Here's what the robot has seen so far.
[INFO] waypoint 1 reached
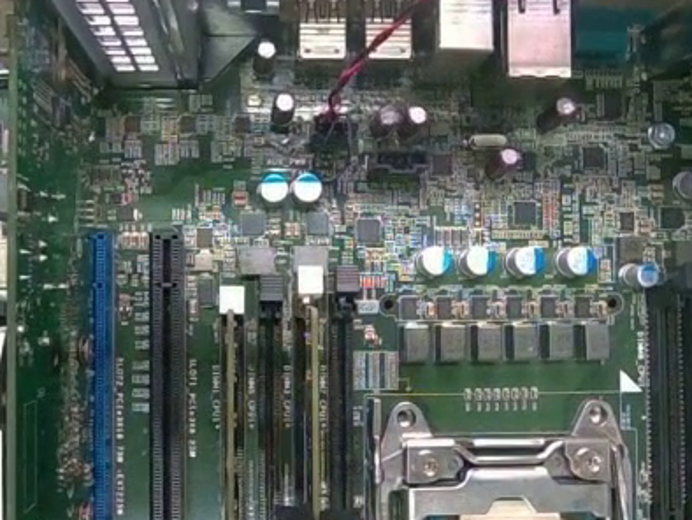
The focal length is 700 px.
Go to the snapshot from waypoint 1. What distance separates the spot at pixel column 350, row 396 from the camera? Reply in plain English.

19.9 cm or so.

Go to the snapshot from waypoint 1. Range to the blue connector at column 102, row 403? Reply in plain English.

I'd estimate 18.4 cm.

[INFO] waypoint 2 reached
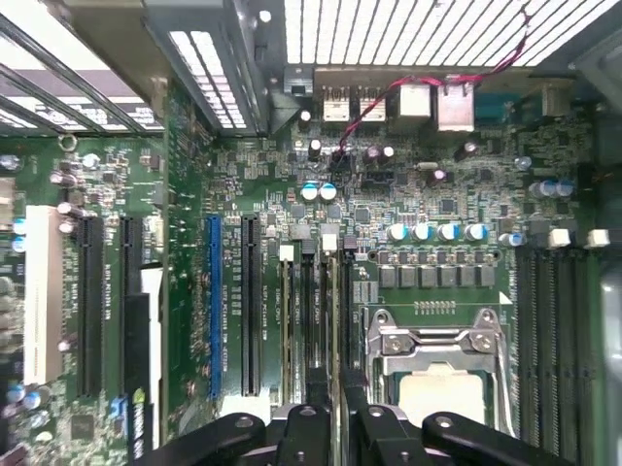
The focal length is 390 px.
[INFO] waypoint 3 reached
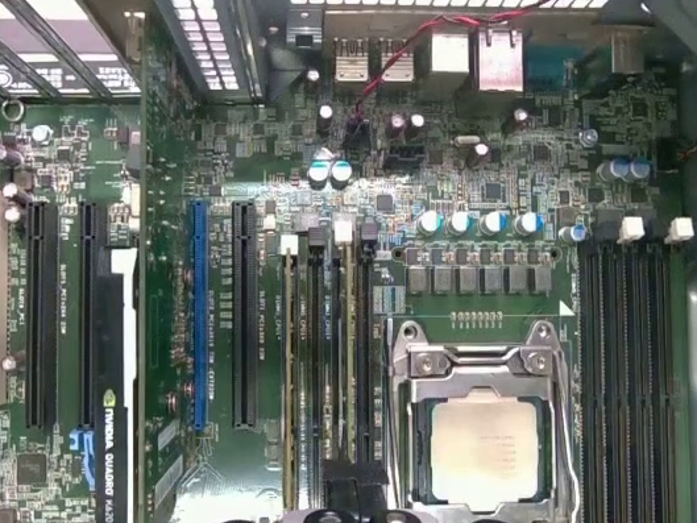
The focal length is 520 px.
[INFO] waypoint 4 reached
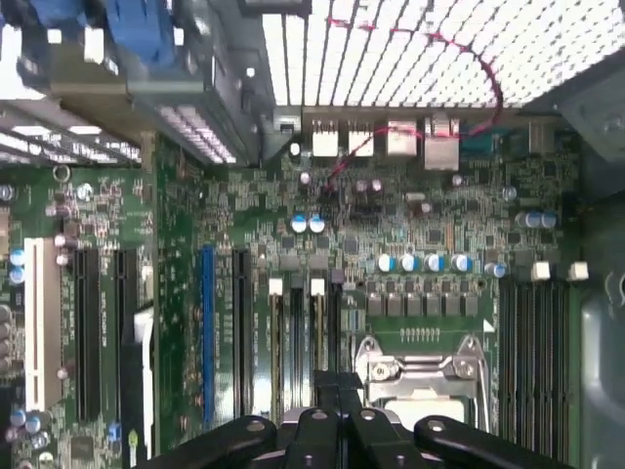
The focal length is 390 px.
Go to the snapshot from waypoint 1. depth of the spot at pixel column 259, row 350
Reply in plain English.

The spot at pixel column 259, row 350 sits about 19.5 cm away.

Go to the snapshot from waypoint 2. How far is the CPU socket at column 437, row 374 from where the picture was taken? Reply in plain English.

Depth: 19.5 cm.

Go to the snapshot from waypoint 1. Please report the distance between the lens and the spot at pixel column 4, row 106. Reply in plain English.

Maybe 19.2 cm.

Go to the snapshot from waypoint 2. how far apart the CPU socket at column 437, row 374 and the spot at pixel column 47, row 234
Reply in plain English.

About 20.5 cm.

